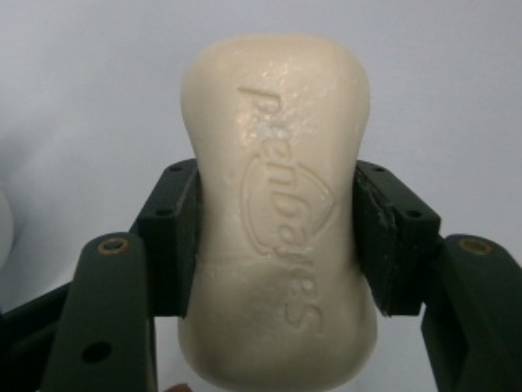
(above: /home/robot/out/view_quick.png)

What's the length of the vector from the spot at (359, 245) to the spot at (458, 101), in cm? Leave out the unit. 15.4
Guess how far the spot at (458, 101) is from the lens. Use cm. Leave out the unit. 20.4
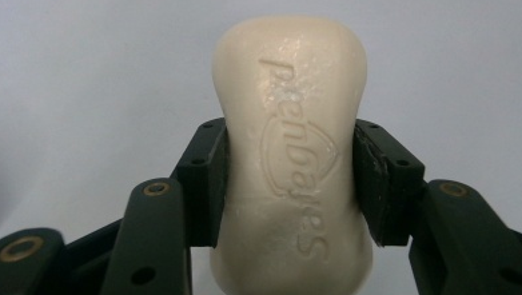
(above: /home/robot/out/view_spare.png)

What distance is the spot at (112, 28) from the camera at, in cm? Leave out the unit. 17.0
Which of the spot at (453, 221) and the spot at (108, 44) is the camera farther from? spot at (108, 44)
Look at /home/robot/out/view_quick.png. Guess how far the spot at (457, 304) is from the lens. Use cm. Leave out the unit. 6.5
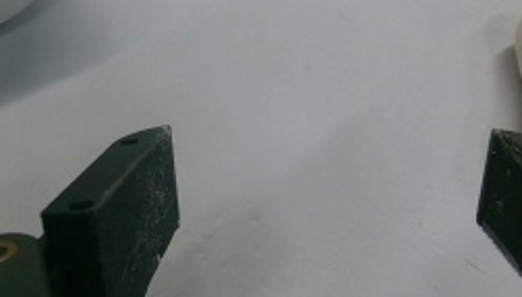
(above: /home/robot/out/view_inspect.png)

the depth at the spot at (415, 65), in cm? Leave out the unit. 18.0
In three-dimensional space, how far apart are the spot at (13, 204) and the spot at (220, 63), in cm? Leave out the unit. 8.2
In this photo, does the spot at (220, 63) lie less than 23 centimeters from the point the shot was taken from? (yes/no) Yes.
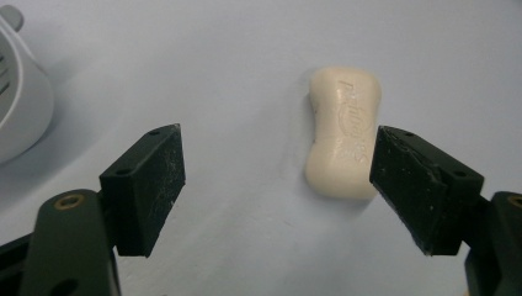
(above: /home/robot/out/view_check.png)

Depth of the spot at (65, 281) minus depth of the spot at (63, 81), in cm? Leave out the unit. -15.0
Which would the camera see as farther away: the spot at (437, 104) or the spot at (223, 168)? spot at (437, 104)
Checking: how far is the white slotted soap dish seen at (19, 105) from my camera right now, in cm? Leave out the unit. 14.1
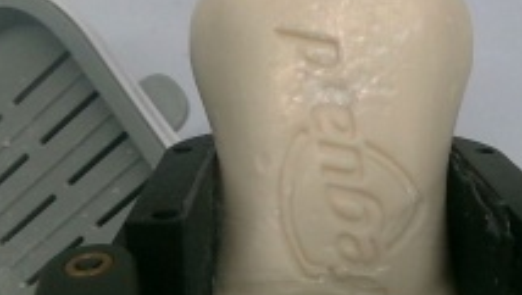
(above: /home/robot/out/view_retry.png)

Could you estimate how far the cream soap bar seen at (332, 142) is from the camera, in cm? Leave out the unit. 9.0
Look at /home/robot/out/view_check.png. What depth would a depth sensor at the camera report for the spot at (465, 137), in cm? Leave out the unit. 20.7
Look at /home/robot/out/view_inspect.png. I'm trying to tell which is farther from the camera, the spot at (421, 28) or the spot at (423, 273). spot at (421, 28)
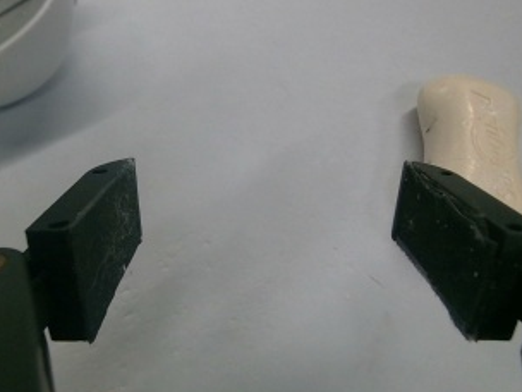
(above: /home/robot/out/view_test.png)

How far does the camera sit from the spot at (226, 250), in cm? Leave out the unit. 15.8
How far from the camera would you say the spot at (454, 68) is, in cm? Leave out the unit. 23.2
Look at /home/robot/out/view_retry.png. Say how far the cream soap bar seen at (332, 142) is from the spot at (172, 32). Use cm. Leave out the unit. 14.2
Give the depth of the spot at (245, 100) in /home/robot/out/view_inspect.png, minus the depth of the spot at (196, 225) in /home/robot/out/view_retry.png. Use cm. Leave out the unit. 8.0
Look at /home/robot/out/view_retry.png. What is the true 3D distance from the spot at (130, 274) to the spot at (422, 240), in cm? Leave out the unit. 4.9
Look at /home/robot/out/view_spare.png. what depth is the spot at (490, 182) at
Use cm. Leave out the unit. 16.3
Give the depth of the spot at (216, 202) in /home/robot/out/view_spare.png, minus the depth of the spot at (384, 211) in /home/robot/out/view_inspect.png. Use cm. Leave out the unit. -6.5
